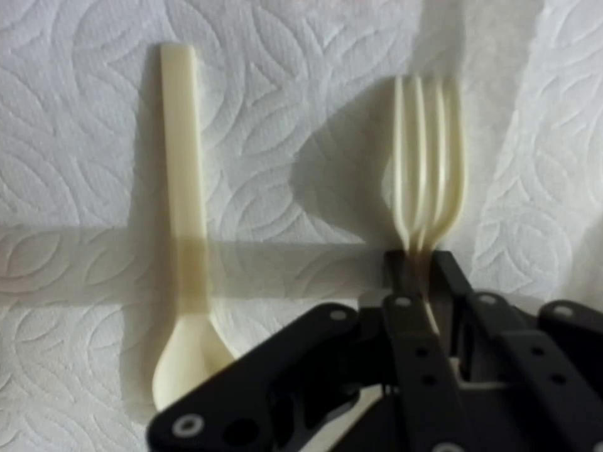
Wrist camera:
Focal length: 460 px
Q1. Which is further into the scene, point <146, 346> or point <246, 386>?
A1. point <146, 346>

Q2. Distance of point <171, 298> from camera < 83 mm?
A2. no

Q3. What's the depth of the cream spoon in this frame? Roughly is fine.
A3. 156 mm

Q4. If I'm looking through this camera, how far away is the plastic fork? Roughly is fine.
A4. 151 mm

